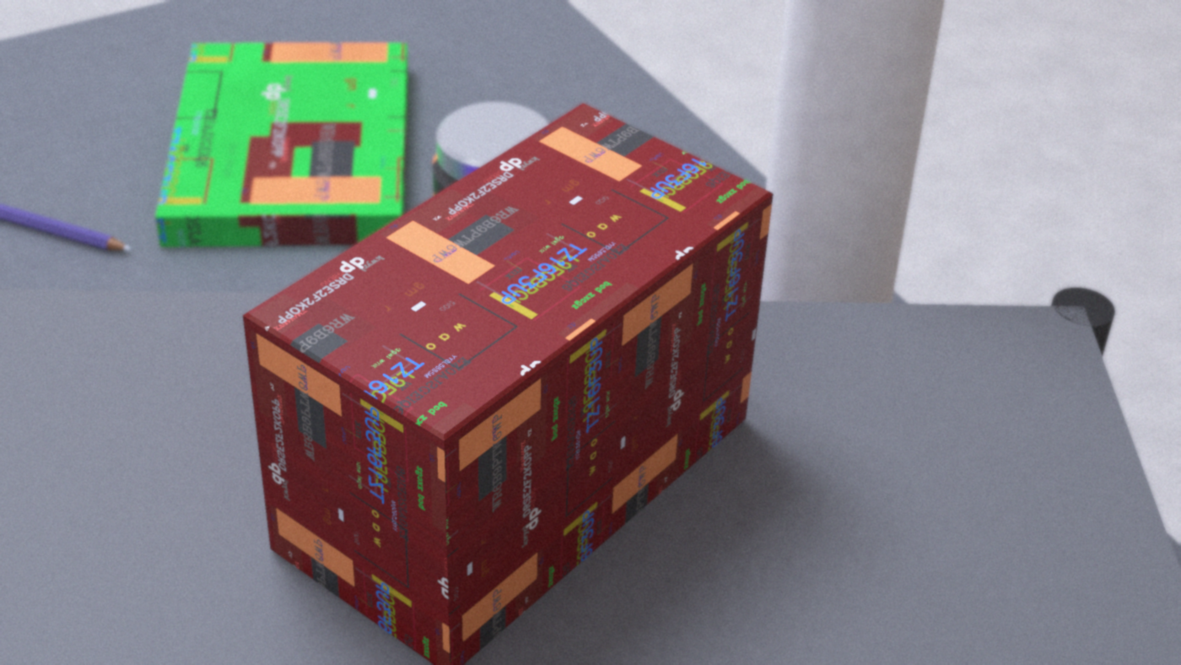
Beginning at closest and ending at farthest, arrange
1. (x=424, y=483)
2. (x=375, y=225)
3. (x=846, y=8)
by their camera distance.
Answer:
(x=424, y=483)
(x=846, y=8)
(x=375, y=225)

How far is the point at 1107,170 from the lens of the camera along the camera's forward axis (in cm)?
229.0

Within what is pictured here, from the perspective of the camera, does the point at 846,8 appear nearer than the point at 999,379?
No

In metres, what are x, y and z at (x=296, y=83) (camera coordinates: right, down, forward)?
(-0.181, -0.153, 1.088)

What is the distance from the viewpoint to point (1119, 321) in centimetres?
205.0

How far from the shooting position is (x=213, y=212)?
0.983 m

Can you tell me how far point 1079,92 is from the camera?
243.7 centimetres

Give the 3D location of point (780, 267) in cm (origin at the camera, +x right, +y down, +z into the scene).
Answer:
(6.8, -2.3, 63.1)

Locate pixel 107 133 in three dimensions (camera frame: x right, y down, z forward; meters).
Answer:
(-0.295, -0.121, 1.078)

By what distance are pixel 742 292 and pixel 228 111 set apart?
67.2cm

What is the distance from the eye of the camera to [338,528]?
1.370 feet

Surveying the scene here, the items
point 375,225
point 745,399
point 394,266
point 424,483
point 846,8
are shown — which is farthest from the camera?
point 375,225

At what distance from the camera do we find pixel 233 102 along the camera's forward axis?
3.508 ft

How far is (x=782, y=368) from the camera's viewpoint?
509mm

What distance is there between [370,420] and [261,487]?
0.092m

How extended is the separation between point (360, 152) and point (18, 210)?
0.196 metres

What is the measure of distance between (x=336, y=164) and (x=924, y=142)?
56.67 inches

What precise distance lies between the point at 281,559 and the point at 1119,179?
199.9 centimetres

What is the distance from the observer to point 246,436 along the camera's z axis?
1.573ft

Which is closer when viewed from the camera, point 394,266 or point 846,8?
point 394,266

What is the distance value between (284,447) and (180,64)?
778 mm

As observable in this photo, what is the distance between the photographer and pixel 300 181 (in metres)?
1.009
